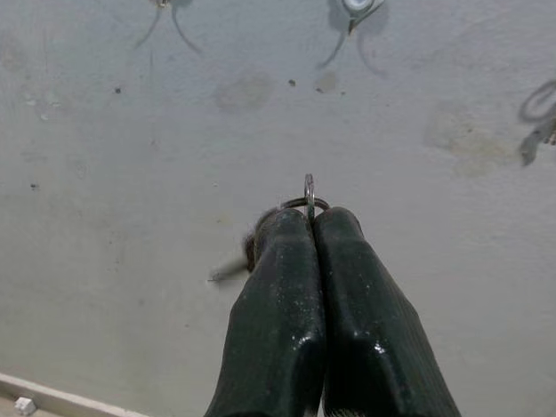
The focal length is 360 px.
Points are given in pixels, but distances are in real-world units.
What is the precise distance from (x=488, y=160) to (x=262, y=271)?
1.375 ft

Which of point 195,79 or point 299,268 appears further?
point 195,79

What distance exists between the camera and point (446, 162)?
1.373 ft

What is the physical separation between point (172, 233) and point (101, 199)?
0.124 meters

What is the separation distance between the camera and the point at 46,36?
0.471 m

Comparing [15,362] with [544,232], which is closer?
[544,232]

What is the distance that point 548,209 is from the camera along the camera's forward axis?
16.32 inches

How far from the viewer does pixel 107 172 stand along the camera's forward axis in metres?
0.540

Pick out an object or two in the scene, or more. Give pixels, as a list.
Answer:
- key ring (307, 199)

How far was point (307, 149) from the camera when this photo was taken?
0.450 m

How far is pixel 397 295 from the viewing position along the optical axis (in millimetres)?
65

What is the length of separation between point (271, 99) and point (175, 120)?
13.6 cm

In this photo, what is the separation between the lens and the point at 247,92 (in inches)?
17.23

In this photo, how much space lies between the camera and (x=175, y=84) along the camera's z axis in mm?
456

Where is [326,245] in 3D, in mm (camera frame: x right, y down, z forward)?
(10, 8, 78)

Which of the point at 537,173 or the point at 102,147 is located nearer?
the point at 537,173

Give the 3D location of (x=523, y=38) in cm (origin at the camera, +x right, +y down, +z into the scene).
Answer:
(23.7, -16.4, 35.1)
